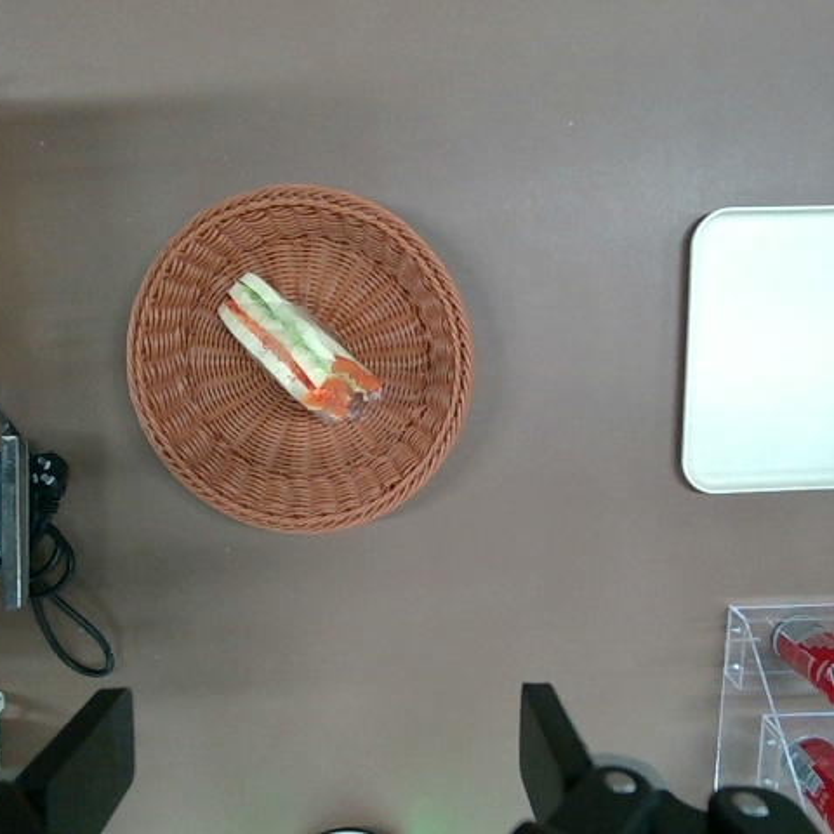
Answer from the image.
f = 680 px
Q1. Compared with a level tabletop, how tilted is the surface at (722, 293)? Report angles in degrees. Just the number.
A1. 0

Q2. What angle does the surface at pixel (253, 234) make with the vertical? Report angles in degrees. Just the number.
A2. 37

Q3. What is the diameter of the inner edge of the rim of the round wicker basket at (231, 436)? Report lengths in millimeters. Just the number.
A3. 274

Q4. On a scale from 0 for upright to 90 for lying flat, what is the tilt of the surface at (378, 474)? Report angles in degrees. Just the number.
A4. 40

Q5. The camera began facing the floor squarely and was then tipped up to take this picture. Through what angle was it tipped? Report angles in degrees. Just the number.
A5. 10

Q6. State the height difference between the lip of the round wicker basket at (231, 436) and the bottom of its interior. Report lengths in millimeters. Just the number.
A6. 42

